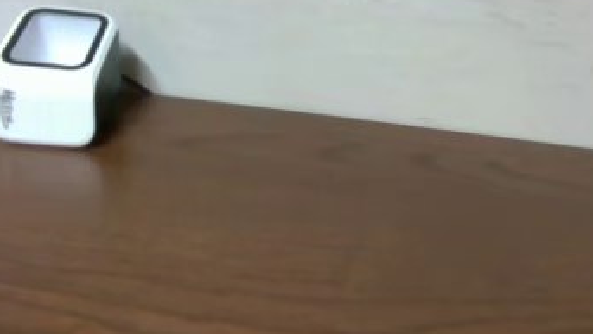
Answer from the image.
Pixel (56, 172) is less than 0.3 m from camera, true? No.
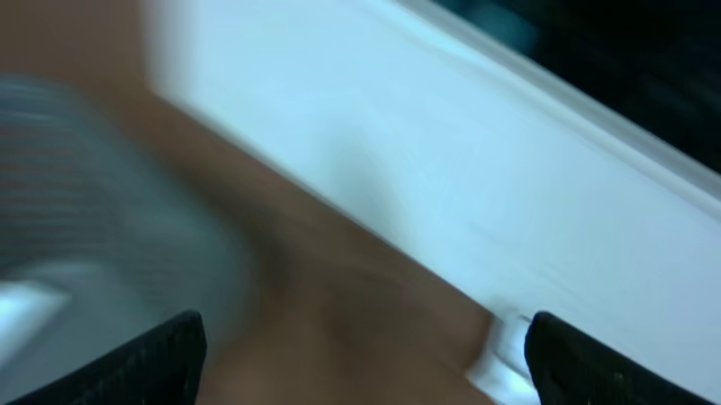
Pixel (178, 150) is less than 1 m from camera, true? Yes.
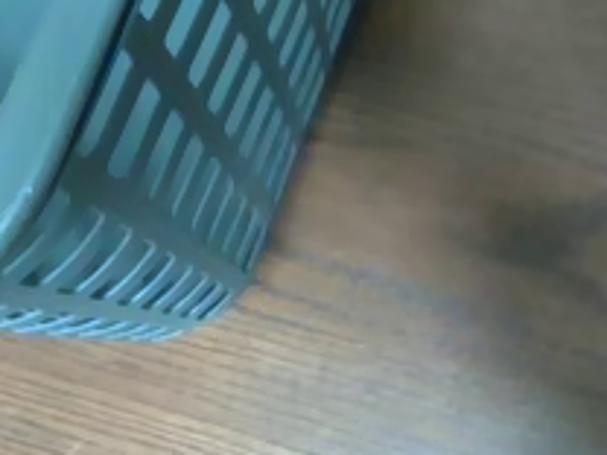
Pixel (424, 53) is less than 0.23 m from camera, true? No.
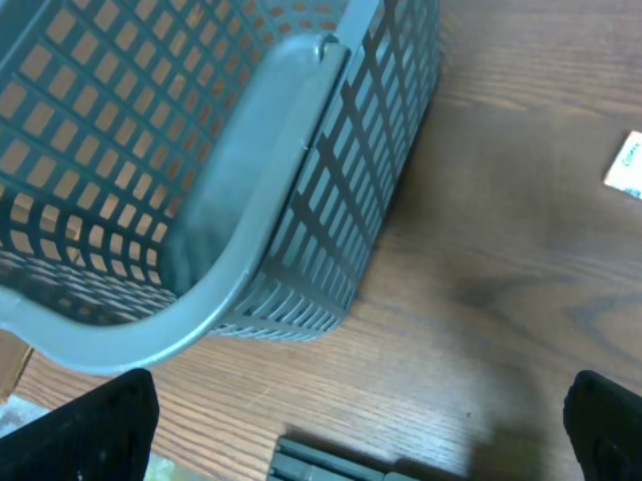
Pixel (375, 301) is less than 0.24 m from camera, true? No.
